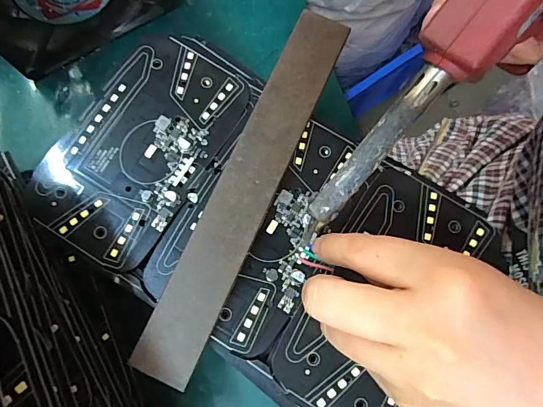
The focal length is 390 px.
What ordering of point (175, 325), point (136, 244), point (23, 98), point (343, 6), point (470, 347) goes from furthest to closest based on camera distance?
point (343, 6) → point (23, 98) → point (136, 244) → point (175, 325) → point (470, 347)

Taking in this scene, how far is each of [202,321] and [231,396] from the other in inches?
3.19

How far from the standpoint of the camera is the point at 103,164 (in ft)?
0.695

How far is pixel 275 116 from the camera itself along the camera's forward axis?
0.211 metres

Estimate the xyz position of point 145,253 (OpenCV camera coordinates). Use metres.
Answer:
(-0.068, 0.027, 0.207)

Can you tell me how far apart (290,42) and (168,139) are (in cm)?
8.7

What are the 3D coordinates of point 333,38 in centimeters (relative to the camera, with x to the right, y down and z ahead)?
(3.4, -9.3, 22.3)

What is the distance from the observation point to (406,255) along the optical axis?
153 millimetres

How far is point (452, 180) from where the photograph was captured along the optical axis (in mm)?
367

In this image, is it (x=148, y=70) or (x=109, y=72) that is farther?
(x=109, y=72)

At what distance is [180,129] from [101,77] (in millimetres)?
97

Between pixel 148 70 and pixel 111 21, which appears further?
pixel 111 21

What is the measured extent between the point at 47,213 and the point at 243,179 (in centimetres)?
10.8

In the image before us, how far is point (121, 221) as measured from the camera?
0.686 feet

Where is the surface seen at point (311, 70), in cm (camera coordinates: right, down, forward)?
(2.2, -7.4, 21.9)

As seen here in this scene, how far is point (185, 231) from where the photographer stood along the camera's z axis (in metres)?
0.211

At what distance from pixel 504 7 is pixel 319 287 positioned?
121 millimetres

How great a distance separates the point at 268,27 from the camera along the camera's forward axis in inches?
11.15

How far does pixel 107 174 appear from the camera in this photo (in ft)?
0.694

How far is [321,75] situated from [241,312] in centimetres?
13.5

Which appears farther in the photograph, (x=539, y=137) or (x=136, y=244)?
(x=539, y=137)

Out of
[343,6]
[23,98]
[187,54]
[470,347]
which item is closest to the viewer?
[470,347]

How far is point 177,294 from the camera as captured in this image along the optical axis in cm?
18.8
